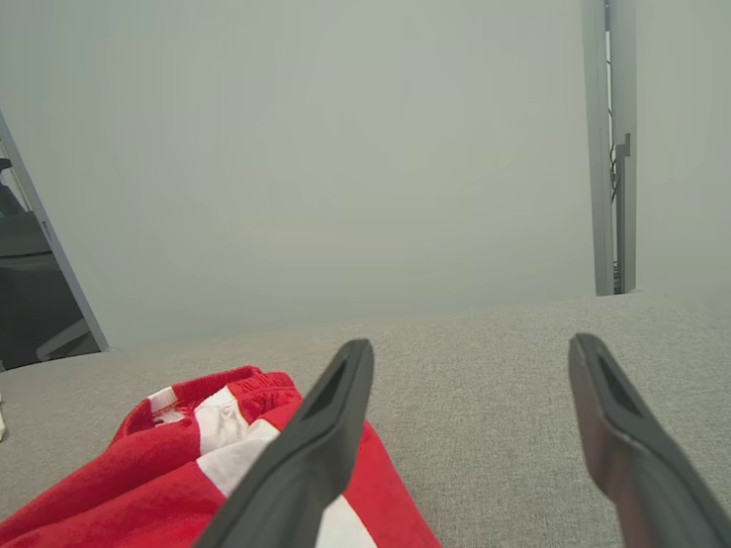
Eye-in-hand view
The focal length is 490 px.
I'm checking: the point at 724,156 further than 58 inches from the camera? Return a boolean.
false
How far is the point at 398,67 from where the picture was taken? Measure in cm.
roughly 73.3 centimeters
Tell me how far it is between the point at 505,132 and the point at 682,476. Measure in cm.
roughly 72.6 centimeters
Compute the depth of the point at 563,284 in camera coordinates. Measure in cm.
roughly 78.4 centimeters
